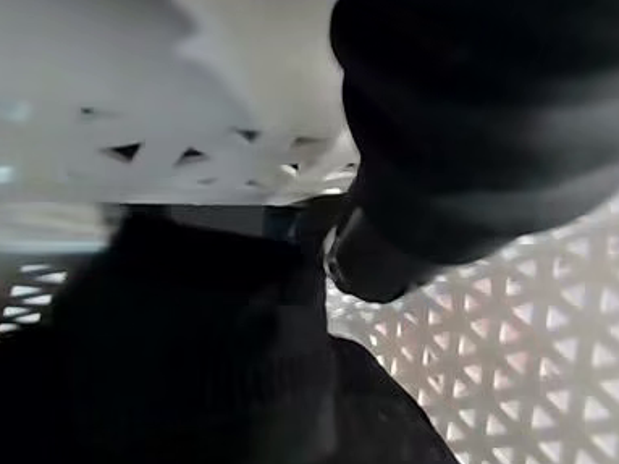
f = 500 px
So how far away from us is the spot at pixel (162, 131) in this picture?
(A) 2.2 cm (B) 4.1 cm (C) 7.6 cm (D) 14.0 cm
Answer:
(C)
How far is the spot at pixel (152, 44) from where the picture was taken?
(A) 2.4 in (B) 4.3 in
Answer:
(A)
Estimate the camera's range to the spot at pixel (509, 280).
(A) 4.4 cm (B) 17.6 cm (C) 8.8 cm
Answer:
(B)
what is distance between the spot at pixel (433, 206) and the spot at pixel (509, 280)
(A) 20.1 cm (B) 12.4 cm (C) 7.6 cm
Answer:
(B)
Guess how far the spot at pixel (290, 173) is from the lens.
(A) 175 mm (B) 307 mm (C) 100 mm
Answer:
(C)
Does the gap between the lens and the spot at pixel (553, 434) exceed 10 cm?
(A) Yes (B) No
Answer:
(A)
